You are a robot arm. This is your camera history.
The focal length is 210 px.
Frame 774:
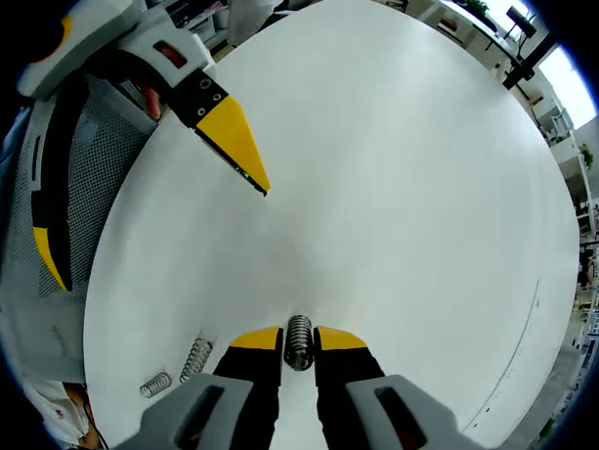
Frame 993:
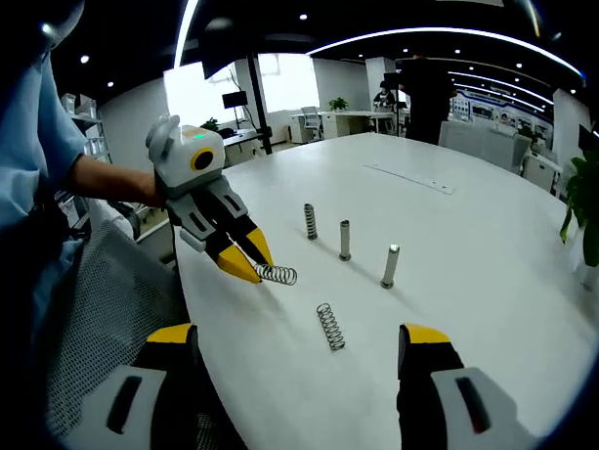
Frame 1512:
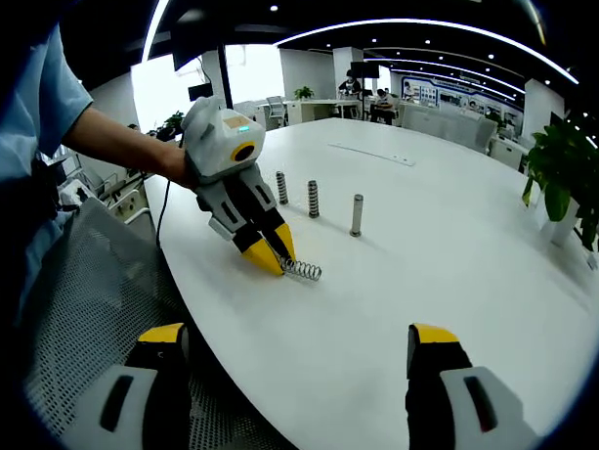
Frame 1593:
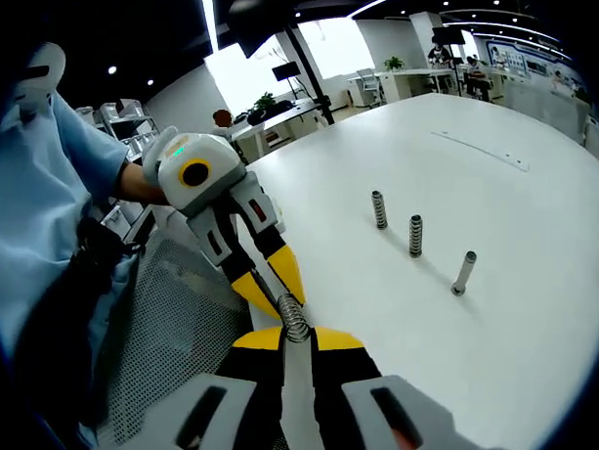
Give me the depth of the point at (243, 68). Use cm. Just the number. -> 332.5
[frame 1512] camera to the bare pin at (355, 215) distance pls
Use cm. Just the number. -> 26.2
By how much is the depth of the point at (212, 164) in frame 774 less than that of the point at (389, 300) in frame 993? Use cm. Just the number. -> 5.4
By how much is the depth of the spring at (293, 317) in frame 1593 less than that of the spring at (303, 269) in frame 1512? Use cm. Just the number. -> 9.6
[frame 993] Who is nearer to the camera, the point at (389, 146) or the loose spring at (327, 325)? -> loose spring at (327, 325)
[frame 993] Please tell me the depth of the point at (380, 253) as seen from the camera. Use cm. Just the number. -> 28.2
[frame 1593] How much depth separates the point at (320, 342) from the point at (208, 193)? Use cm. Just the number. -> 9.0
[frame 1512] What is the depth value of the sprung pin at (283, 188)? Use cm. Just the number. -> 34.5
